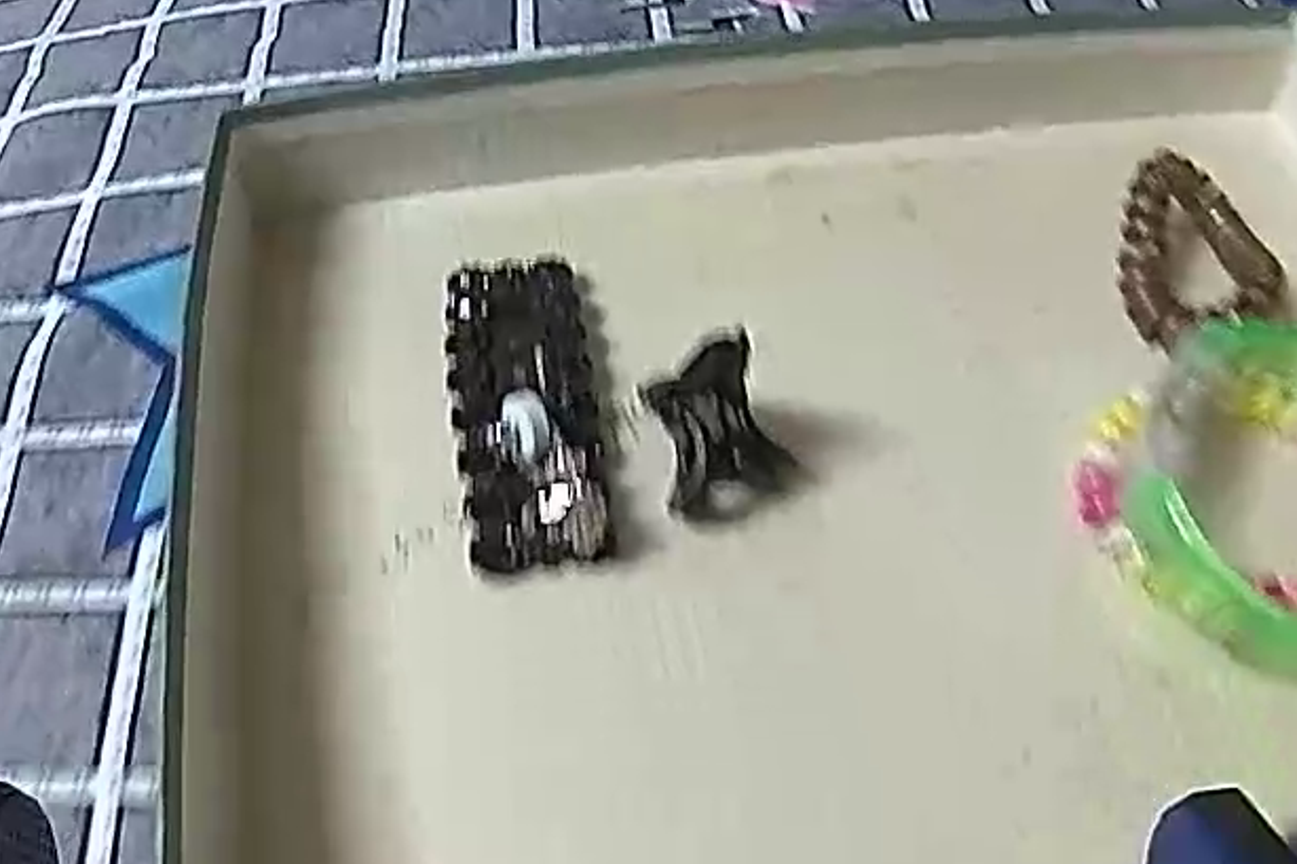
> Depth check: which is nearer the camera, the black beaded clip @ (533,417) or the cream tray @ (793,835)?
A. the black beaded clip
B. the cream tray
B. the cream tray
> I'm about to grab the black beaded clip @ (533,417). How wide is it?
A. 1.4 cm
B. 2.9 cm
B. 2.9 cm
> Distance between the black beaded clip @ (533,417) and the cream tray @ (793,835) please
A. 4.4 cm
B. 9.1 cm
B. 9.1 cm
